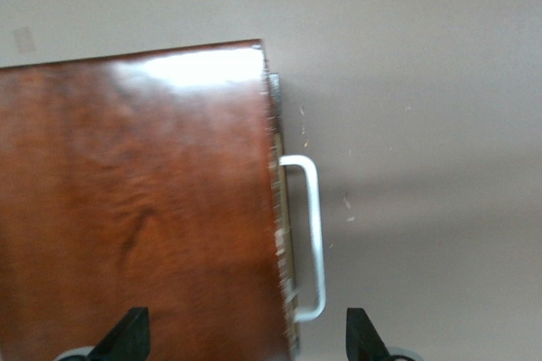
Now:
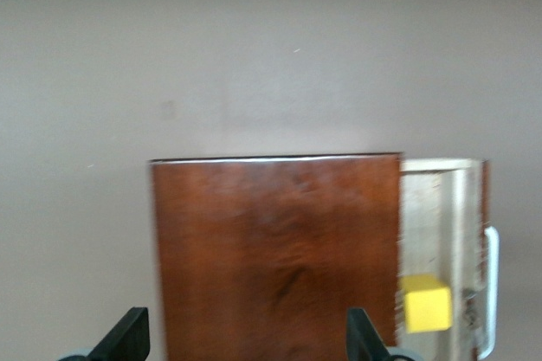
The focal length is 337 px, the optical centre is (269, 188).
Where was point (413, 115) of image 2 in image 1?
[325, 26]
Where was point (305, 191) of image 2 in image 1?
[135, 105]
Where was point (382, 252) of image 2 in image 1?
[249, 180]
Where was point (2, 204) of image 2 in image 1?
out of view
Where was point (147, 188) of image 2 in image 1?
hidden
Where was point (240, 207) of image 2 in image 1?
[52, 134]
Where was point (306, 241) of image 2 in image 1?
[148, 174]
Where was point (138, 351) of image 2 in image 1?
on the gripper
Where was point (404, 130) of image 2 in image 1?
[316, 45]
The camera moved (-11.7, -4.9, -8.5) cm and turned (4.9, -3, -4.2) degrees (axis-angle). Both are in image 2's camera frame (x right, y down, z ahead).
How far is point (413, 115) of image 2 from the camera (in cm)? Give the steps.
In image 1: (325, 26)
Lens distortion: small
Without the rotation = (325, 26) rotated by (-4.9, 3, 4.2) degrees = (351, 64)
Shift in x = 351 - 413 = -62 px
Pixels from centre = 351 - 269 = 82 px
Depth = (focal length * move right - pixels from centre * move ahead) / shift = (337 * (-11.7) - 82 * (-8.5)) / (-62) = (-3942.9 - (-697)) / (-62) = -3245.9 / (-62) = 52.4 cm
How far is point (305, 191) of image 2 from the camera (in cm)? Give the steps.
In image 1: (135, 105)
Lens distortion: small
Without the rotation = (135, 105) rotated by (-4.9, 3, 4.2) degrees = (162, 128)
Shift in x = 162 - 305 = -143 px
Pixels from centre = 162 - 269 = -107 px
Depth = (focal length * move right - pixels from centre * move ahead) / shift = (337 * (-11.7) - (-107) * (-8.5)) / (-143) = (-3942.9 - 909.5) / (-143) = -4852.4 / (-143) = 33.9 cm
